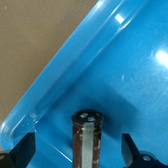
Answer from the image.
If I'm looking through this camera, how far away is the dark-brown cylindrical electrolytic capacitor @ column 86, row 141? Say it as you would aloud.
One hundred thirty-three millimetres
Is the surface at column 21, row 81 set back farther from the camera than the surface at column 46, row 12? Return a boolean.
True
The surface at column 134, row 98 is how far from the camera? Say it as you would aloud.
One hundred thirty-nine millimetres
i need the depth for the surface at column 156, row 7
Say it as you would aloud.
One hundred thirteen millimetres
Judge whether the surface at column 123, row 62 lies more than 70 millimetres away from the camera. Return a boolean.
True
